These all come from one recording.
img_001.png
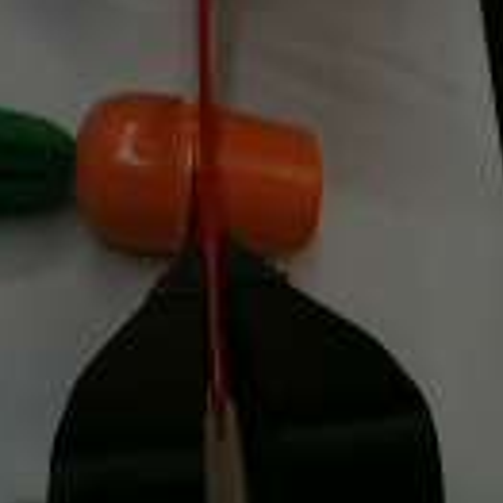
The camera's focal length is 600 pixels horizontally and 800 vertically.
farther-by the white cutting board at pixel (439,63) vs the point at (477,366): 6.1 centimeters
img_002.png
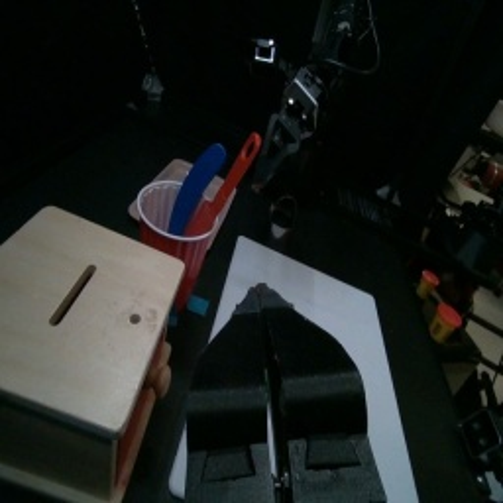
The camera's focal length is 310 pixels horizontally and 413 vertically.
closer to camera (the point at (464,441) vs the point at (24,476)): The point at (24,476)
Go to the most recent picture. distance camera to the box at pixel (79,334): 23.1 centimeters
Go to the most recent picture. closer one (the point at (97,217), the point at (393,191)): The point at (97,217)
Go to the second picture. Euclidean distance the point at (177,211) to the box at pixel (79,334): 17.8 centimeters
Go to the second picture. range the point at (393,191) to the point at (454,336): 35.5 centimeters
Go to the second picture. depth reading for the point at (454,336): 86.7 centimeters
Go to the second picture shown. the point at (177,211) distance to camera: 38.2 centimeters
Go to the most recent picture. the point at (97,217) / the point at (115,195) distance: 5.9 centimeters
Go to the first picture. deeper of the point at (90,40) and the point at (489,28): The point at (489,28)
